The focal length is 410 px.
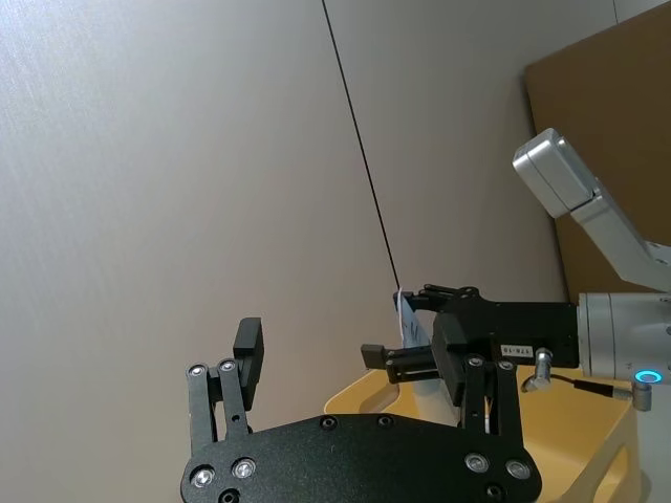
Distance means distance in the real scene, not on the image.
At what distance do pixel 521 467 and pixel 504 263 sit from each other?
0.69m

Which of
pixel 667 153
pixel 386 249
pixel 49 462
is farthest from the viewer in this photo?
pixel 667 153

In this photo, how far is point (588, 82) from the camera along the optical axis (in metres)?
0.70

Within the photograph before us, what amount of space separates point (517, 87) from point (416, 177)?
1.123 feet

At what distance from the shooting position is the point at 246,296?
477 mm

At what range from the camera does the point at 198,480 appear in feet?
0.39

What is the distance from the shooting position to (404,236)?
62.1 centimetres

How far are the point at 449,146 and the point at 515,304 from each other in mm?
433

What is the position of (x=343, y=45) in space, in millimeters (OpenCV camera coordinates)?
(12, -286, 565)

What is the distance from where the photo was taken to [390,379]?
310 mm

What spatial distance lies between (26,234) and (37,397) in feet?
0.47

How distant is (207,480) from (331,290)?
42.6cm

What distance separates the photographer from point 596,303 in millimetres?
267

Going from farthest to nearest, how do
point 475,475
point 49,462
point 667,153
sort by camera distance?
point 667,153
point 49,462
point 475,475

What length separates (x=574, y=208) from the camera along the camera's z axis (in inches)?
9.27

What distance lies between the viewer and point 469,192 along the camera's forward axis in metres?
0.71

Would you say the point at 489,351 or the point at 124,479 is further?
the point at 124,479

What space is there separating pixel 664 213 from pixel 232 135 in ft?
2.29

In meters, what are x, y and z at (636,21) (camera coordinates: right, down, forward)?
(0.461, -0.353, 0.624)

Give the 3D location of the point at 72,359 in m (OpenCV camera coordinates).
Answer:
(-0.241, 0.099, 0.377)

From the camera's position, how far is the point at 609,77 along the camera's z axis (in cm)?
67.5

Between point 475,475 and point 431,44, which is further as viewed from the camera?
point 431,44

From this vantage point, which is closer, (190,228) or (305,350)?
(190,228)
